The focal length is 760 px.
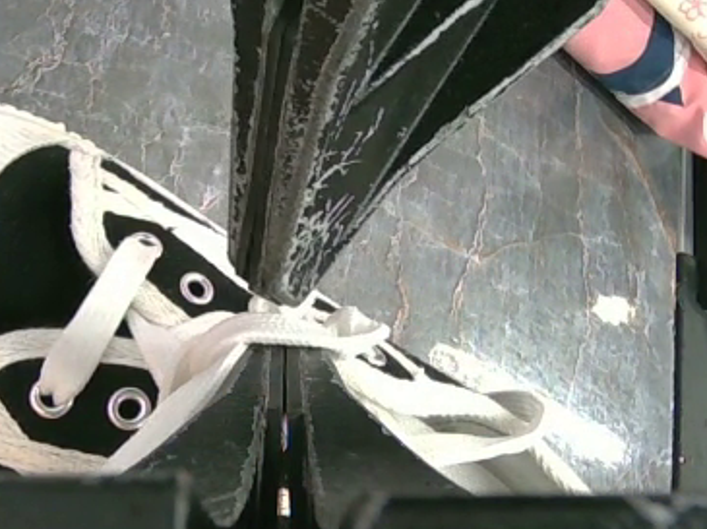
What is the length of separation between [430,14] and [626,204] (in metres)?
0.32

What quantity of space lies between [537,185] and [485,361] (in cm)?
10.1

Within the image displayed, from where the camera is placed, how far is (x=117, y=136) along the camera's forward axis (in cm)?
23.4

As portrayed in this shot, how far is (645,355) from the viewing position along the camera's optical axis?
14.76 inches

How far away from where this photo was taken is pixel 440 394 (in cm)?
17.3

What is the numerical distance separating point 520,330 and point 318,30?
0.24 m

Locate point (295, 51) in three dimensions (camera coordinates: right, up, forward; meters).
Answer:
(-0.008, 0.030, 0.106)

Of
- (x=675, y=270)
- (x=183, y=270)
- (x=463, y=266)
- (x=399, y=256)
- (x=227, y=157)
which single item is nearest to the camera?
(x=183, y=270)

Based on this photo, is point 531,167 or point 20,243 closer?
point 20,243

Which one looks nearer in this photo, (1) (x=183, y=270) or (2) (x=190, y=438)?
(2) (x=190, y=438)

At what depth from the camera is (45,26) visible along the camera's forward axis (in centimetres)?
22.9

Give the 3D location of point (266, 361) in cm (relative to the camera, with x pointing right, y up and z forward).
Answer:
(-1.4, -1.6, 12.5)

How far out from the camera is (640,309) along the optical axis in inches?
15.12

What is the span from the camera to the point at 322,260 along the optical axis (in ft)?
0.42

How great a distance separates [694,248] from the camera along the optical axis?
0.43 m

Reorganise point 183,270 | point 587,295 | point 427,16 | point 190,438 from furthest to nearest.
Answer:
point 587,295, point 183,270, point 427,16, point 190,438

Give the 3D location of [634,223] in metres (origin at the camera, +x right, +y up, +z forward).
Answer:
(0.145, 0.021, 0.405)

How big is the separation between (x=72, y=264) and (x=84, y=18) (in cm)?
11.1

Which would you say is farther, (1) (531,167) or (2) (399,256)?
(1) (531,167)

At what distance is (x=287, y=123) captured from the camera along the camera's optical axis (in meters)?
0.11

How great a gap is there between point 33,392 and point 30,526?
126 millimetres

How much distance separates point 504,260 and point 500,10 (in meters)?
0.21

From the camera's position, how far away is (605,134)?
1.366 ft
